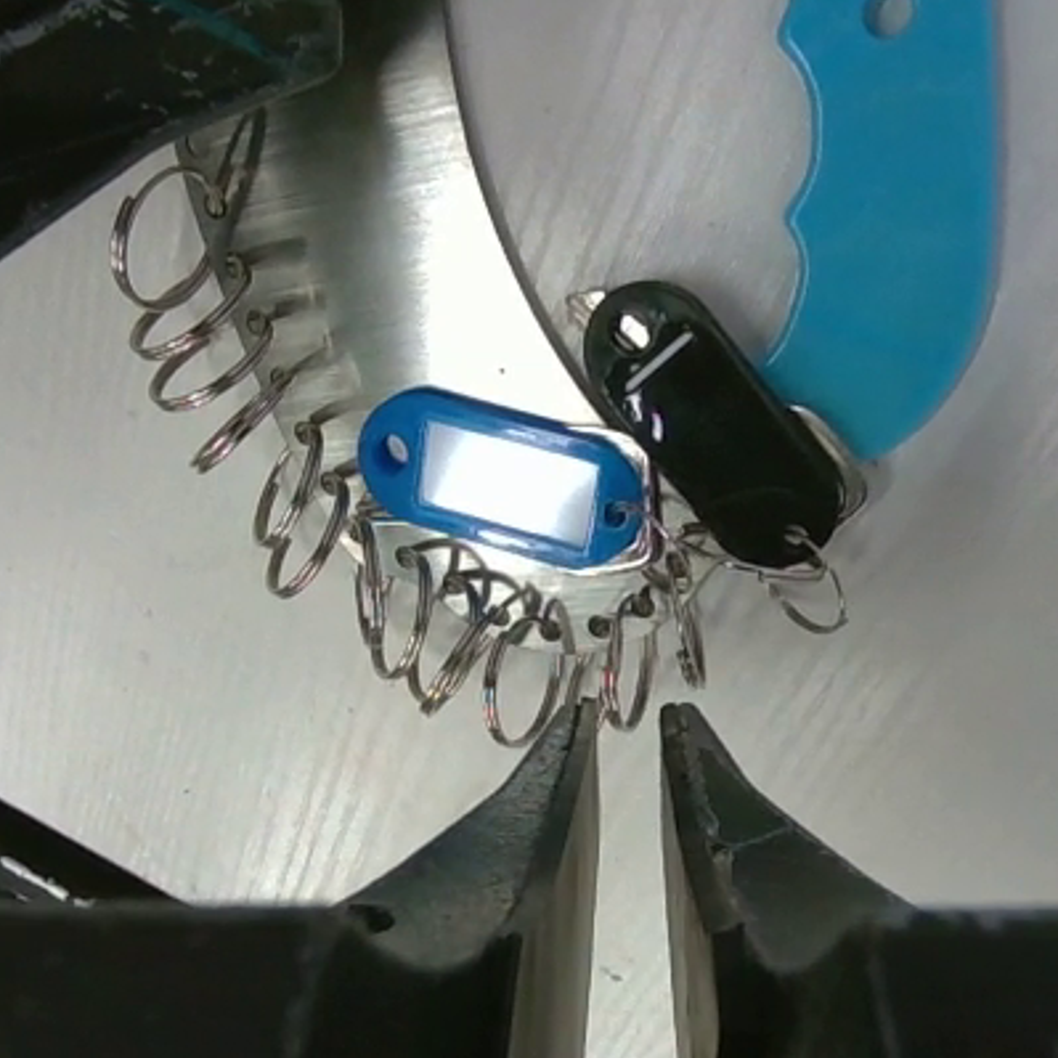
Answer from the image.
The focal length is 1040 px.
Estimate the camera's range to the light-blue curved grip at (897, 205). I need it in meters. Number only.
0.143

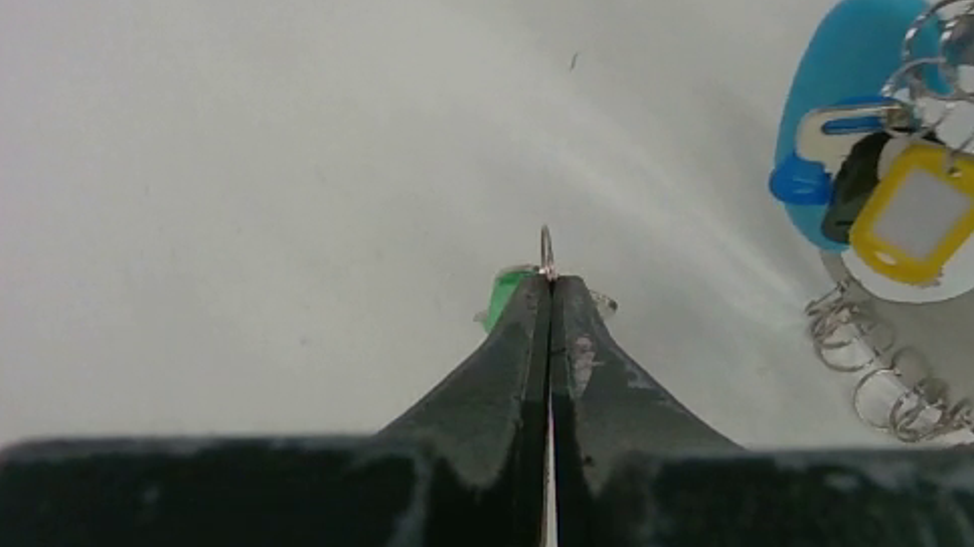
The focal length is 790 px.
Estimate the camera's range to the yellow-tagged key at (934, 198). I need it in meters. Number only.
0.169

